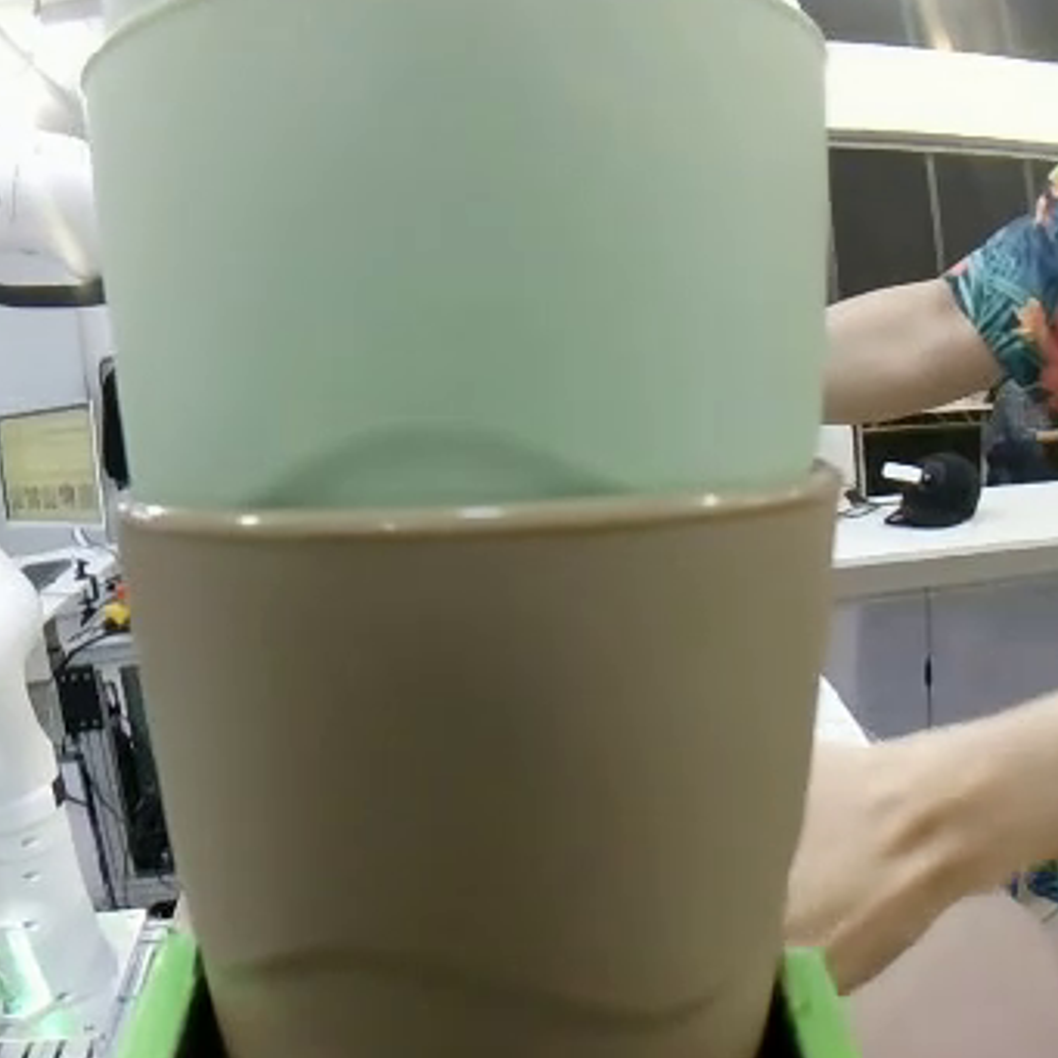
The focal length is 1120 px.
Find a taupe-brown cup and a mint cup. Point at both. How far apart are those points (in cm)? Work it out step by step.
Taupe-brown cup: pixel (482, 752), depth ≈ 9.0 cm
Mint cup: pixel (466, 209), depth ≈ 7.9 cm
Difference across the image ≈ 4.1 cm
Depth difference = 9.0 - 7.9 = 1.1 cm
Straight-line distance = √(difference across the image² + depth difference²) = √(4.1² + 1.1²) = 4.2 cm
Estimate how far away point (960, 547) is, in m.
1.831
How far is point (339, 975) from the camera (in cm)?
10.2
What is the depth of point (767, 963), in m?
0.114
